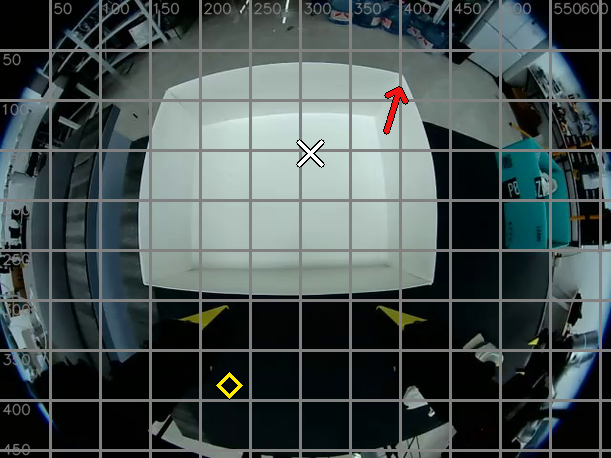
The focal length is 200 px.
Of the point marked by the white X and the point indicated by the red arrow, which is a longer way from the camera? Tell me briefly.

The point marked by the white X is the farther one.

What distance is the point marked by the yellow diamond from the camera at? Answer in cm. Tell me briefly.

Around 34.6 centimeters.

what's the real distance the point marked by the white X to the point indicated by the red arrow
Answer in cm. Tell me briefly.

Approximately 19.6 centimeters.

